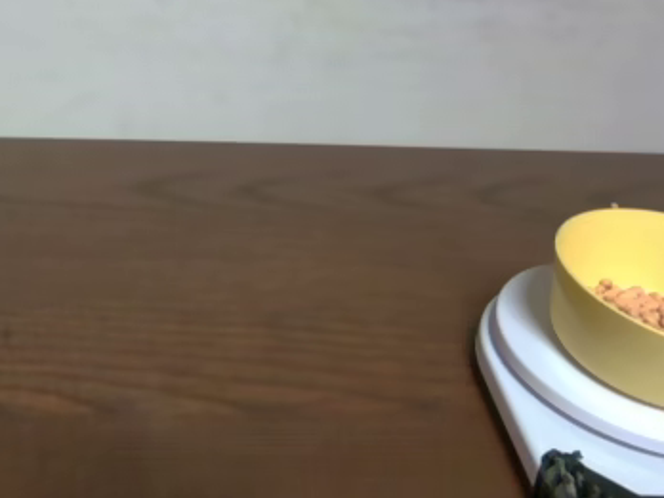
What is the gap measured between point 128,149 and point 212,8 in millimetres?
145

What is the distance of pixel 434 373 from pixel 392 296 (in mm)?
73

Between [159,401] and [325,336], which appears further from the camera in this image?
[325,336]

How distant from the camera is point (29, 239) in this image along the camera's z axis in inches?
16.37

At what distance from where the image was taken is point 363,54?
0.584m

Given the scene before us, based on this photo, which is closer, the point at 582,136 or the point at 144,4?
the point at 144,4

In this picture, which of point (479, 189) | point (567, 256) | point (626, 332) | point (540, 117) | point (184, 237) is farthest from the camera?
point (540, 117)

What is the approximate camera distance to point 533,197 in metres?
0.571

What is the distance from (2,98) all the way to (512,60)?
473 mm

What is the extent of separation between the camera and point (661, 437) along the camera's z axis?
11.26 inches

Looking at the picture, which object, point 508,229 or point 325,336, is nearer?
point 325,336

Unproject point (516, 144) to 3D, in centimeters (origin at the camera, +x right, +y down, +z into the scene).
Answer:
(18.1, -10.4, 66.2)

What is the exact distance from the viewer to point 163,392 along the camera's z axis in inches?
12.27

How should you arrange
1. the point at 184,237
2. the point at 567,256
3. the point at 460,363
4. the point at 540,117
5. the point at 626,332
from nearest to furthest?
1. the point at 626,332
2. the point at 567,256
3. the point at 460,363
4. the point at 184,237
5. the point at 540,117

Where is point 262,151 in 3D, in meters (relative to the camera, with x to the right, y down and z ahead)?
(-0.067, -0.091, 0.589)

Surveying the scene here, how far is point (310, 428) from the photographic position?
12.05 inches

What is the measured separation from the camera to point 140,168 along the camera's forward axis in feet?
1.734

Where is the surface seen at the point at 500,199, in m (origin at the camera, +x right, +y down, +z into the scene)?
(0.142, -0.042, 0.560)

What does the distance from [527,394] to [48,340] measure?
10.05 inches

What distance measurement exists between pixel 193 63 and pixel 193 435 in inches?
14.78

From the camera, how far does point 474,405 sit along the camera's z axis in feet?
1.106

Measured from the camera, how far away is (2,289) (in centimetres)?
36.3

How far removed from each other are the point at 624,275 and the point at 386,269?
14.3 cm
